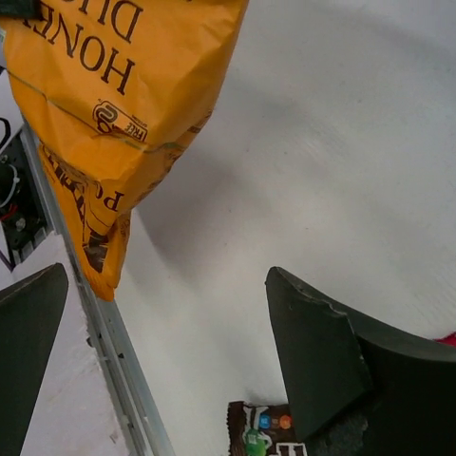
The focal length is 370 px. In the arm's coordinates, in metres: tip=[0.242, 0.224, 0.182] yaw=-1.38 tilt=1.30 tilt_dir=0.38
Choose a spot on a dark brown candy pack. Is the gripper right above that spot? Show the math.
Dark brown candy pack: pixel (262, 430)
Spot straight below the gripper: (296, 321)
Error right in the image ≈ -0.023 m
Error up in the image ≈ -0.074 m
Image right, in the arm's axes = (cos(yaw), sin(yaw)) = (cos(-1.38), sin(-1.38)) = (0.190, -0.982)
Image up, in the arm's axes = (-sin(yaw), cos(yaw)) = (0.982, 0.190)
Move = error right * image right + error up * image up = -0.023 * (0.190, -0.982) + (-0.074) * (0.982, 0.190) = (-0.077, 0.009) m
New position = tip + move = (0.242, 0.224) + (-0.077, 0.009) = (0.165, 0.233) m
Length of the move = sqrt((-0.077)^2 + 0.009^2) = 0.078 m
Lined up (within 0.02 m)? 0.078 >= 0.02, so no
